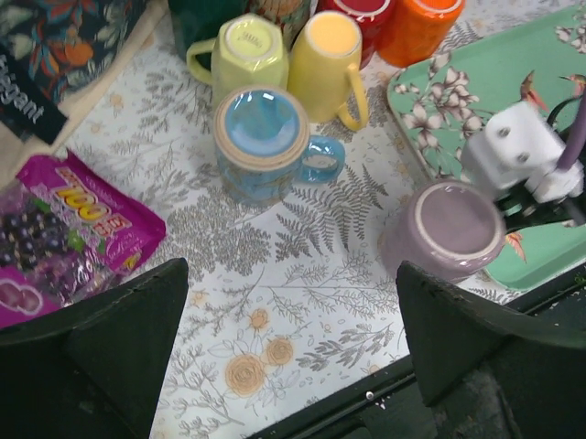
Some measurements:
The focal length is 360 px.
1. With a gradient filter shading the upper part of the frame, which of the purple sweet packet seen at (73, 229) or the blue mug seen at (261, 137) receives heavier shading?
the blue mug
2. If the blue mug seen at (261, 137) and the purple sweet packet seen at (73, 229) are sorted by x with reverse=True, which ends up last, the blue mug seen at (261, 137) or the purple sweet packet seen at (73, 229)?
the purple sweet packet
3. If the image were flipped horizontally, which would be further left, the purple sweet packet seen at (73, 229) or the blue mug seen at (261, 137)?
the blue mug
